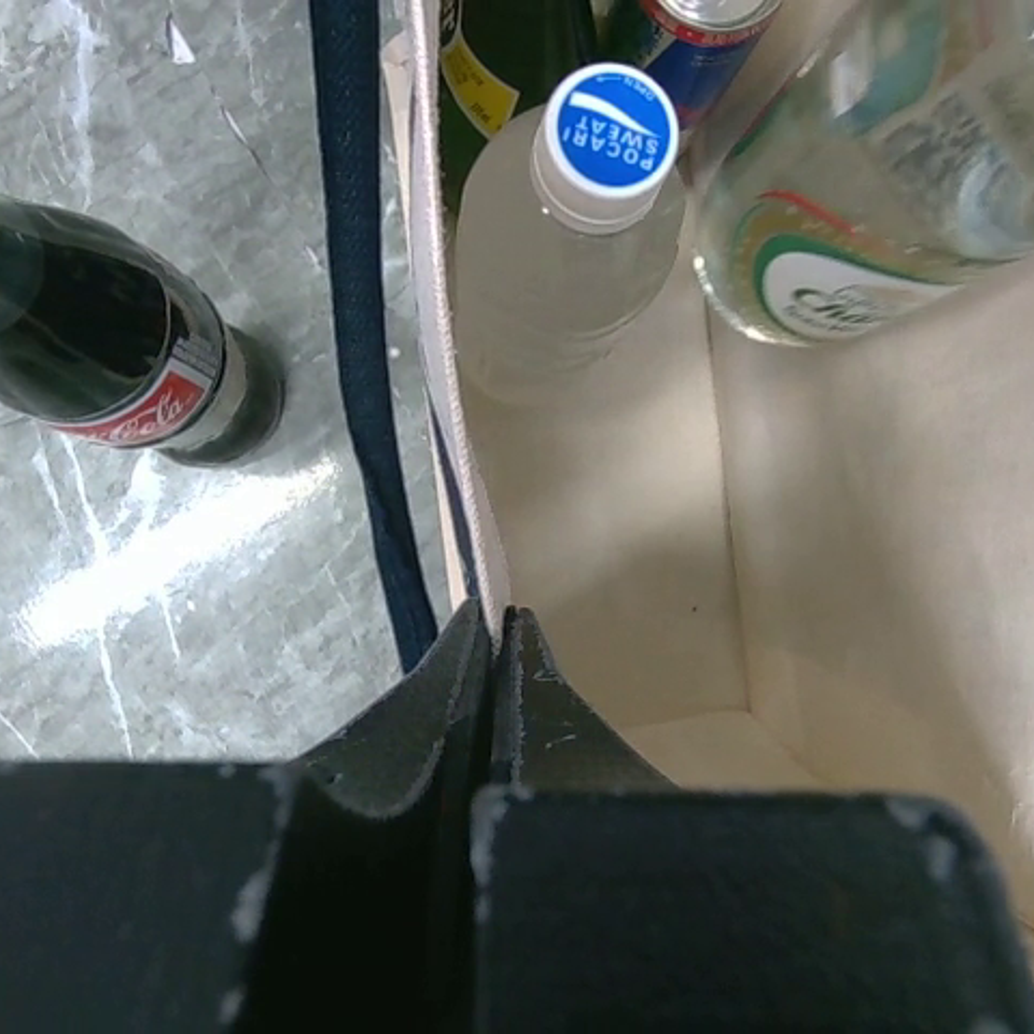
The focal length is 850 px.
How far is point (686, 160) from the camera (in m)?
0.38
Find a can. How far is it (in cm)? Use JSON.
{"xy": [692, 44], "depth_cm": 26.5}
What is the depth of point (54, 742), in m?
0.36
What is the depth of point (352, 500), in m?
0.38
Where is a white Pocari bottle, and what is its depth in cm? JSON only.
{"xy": [571, 214], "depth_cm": 18.5}
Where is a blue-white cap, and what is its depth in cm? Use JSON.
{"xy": [606, 149], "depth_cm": 17.7}
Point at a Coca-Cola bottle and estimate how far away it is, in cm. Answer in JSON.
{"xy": [59, 313], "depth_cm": 18.5}
